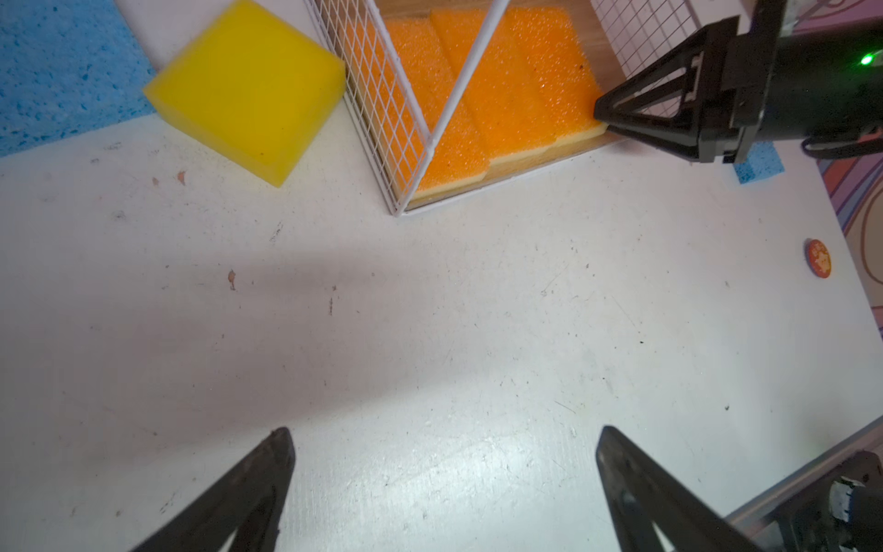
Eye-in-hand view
Q1. Would the orange rectangular foam sponge seen at (x=547, y=39) need a longer hook than the thin speckled blue sponge seen at (x=78, y=85) to pull it in to the camera?
A) no B) yes
A1. B) yes

Q2. If I want to set a napkin beside the yellow sponge seen at (x=249, y=90) on the side away from the orange rectangular foam sponge seen at (x=547, y=39), which side of the yellow sponge seen at (x=249, y=90) is that in the image, right or left?
A) right B) left
A2. B) left

Q3. Which fits the blank to make this true, farther from or closer to: 'the orange rectangular foam sponge seen at (x=547, y=39) is ___ the camera than the thin speckled blue sponge seen at (x=78, y=85)'?
A) farther from B) closer to
A3. A) farther from

Q4. From the viewpoint of someone looking back toward the camera, is the orange rectangular foam sponge seen at (x=547, y=39) left of the yellow sponge seen at (x=249, y=90)?
A) yes B) no
A4. A) yes

Q5. Would the thin speckled blue sponge seen at (x=78, y=85) mostly fit inside a crop of the image's left half?
A) no B) yes
A5. B) yes

